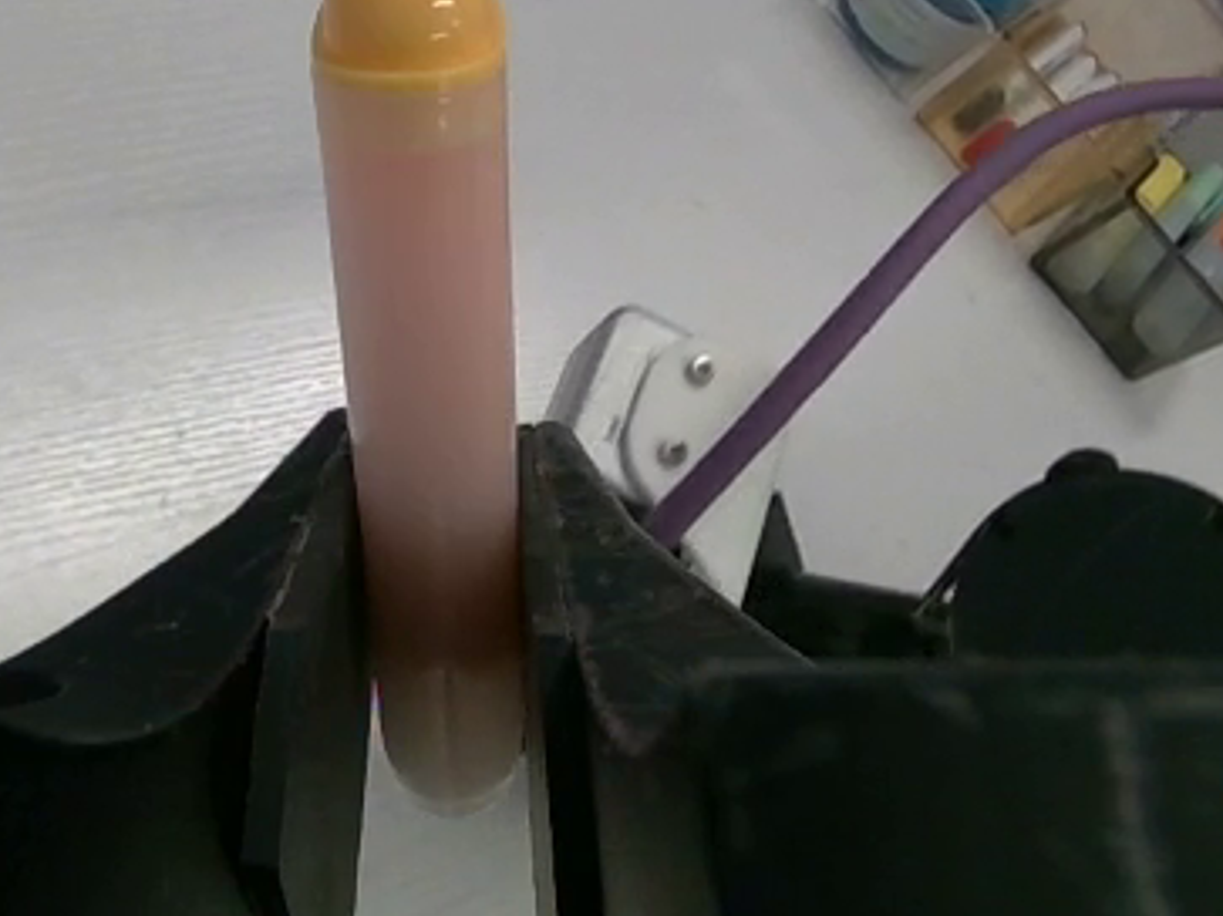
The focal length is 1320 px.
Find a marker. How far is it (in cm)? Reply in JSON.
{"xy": [412, 28], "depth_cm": 9.3}
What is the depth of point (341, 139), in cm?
9.8
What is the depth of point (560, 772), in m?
0.03
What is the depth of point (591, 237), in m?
0.50
